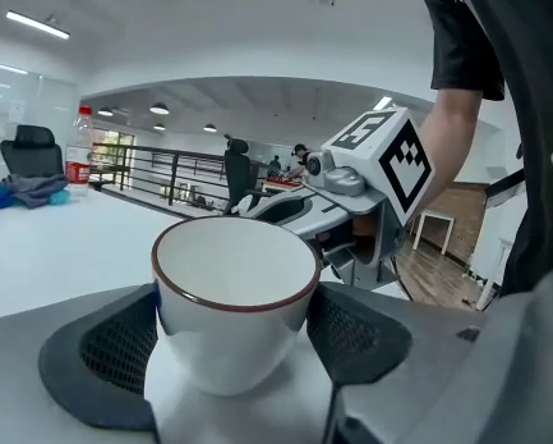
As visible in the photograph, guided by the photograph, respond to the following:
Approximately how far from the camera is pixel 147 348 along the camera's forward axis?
0.07 m

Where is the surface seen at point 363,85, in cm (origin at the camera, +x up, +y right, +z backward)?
(167.8, 119.0, -206.7)

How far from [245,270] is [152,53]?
4.26m

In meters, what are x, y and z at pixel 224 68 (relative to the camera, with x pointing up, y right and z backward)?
(2.220, -0.680, -2.191)

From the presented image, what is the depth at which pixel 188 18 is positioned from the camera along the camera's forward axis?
6.427 feet

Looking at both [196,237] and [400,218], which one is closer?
[196,237]

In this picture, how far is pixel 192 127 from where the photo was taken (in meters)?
4.44

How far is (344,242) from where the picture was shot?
0.555ft

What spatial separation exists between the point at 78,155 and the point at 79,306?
1.597 ft

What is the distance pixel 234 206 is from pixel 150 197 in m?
2.39

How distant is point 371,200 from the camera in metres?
0.14

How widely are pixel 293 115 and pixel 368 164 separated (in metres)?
5.27

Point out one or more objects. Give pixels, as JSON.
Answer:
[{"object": "cup", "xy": [234, 293]}]

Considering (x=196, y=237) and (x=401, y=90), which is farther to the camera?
(x=401, y=90)

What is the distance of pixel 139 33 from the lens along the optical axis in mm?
2063

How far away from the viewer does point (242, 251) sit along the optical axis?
3.40 inches

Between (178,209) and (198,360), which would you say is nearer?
(198,360)

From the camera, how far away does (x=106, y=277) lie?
0.16m
